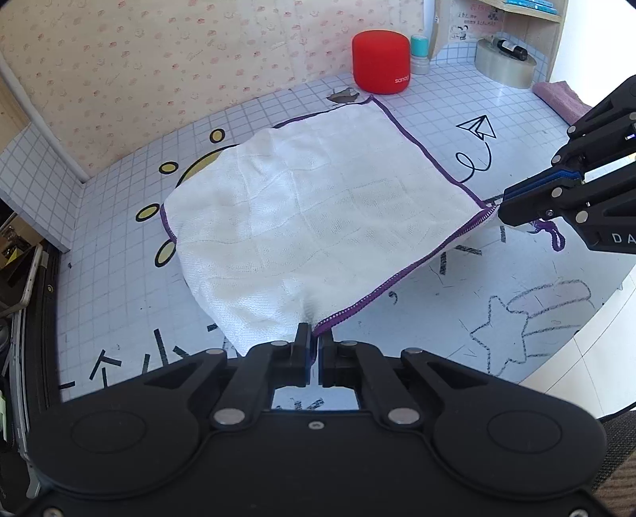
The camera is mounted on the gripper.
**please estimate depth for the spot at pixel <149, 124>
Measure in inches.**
I'd say 13.4 in.

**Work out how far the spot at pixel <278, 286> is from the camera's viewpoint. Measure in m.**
Roughly 0.187 m from the viewpoint.

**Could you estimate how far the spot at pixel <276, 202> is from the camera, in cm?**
The camera is 24.7 cm from the spot at pixel <276, 202>.

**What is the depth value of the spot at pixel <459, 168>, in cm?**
That's 26.7 cm.

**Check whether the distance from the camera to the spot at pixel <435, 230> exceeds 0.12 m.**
yes

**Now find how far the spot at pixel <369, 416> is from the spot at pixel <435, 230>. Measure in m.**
Close to 0.186 m.

